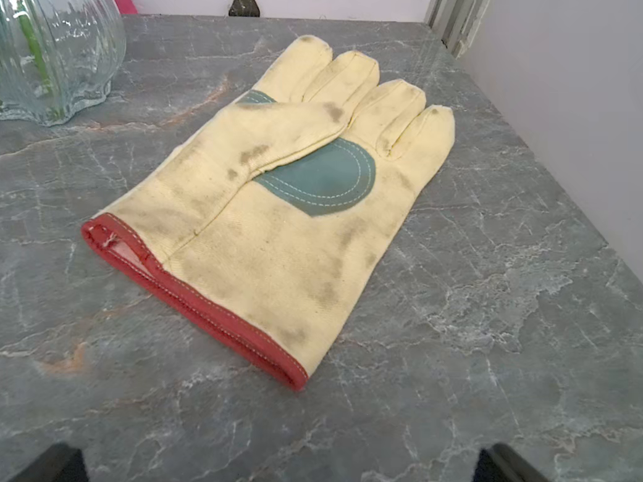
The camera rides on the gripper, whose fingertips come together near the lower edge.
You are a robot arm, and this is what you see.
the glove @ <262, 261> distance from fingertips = 0.110 m
